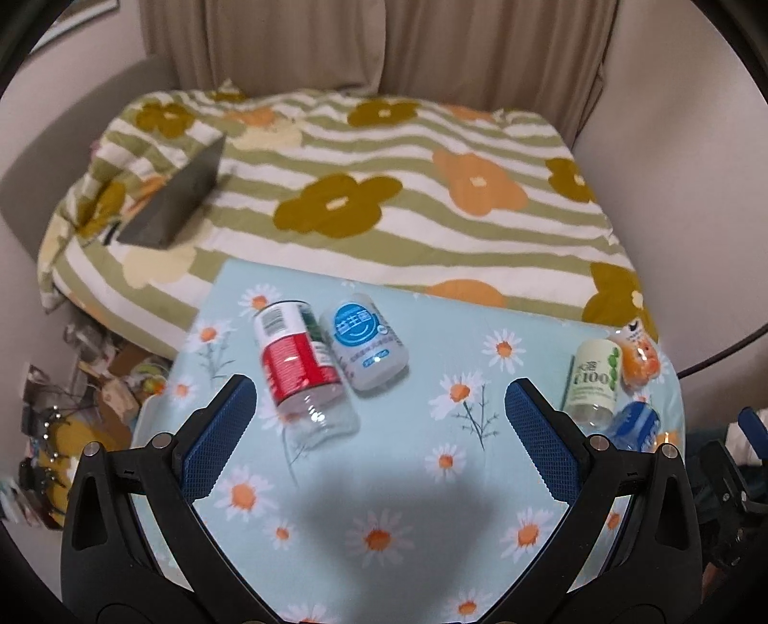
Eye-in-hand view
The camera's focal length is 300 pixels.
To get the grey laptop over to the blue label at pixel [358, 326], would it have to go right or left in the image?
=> right
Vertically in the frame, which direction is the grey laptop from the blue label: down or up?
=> up
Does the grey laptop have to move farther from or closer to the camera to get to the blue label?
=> closer
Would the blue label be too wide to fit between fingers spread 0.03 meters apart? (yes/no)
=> Yes.
